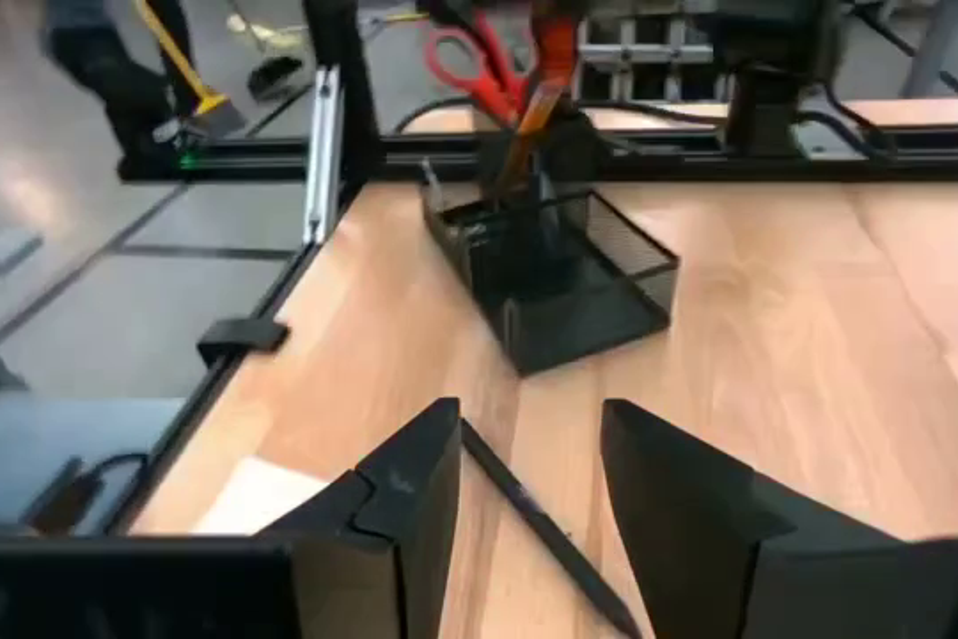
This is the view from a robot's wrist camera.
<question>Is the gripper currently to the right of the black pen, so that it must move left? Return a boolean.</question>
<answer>false</answer>
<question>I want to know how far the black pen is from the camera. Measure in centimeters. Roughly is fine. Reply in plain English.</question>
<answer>Relative to the camera, the black pen sits at a depth of 24 cm.</answer>
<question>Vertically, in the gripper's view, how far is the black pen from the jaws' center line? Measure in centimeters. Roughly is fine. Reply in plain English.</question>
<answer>In gripper coordinates, the vertical delta from the gripper's pointing axis to the black pen is 13 cm down.</answer>
